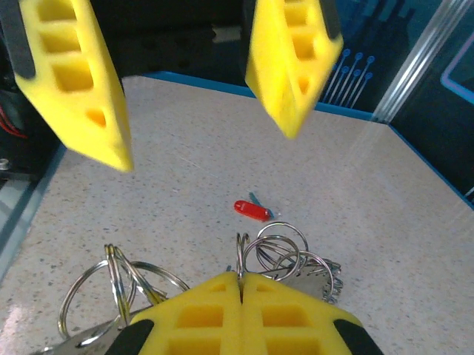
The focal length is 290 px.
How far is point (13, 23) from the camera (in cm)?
8.7
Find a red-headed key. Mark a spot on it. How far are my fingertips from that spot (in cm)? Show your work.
Where the fingertips would meet: at (242, 288), depth ≈ 9.3 cm
Red-headed key: at (252, 210), depth ≈ 37.5 cm
Ahead = object depth − fingertip depth = 37.5 − 9.3 = 28.2 cm
Right of the fingertips ≈ 1.7 cm
Down from the fingertips ≈ 0.4 cm
Total distance = √(ahead² + right² + down²) = √(28.2² + 1.7² + 0.4²) = 28.3 cm
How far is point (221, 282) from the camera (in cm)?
8.3
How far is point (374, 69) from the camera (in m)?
0.75
